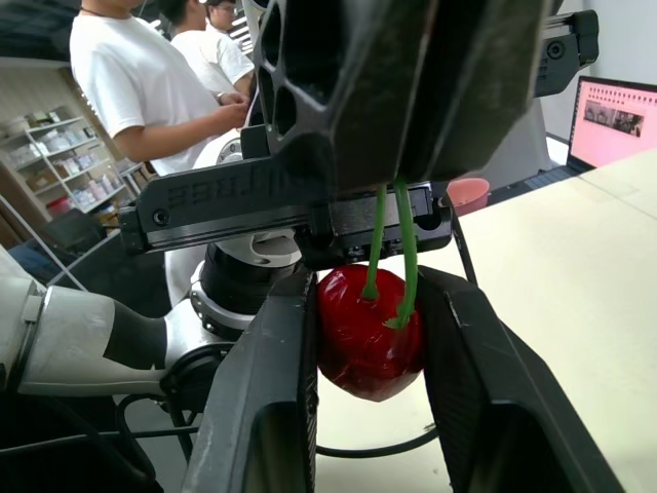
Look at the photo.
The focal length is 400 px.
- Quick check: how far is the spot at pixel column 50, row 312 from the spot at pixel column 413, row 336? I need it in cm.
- Roughly 24.1cm.
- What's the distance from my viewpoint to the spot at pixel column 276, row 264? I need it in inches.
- The depth is 9.0in.
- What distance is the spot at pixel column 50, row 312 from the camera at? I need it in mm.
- Somewhere near 235mm.
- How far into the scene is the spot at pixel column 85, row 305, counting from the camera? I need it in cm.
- The spot at pixel column 85, row 305 sits about 24.8cm away.
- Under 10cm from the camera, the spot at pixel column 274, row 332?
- yes
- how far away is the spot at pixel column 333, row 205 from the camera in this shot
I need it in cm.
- Roughly 10.5cm.
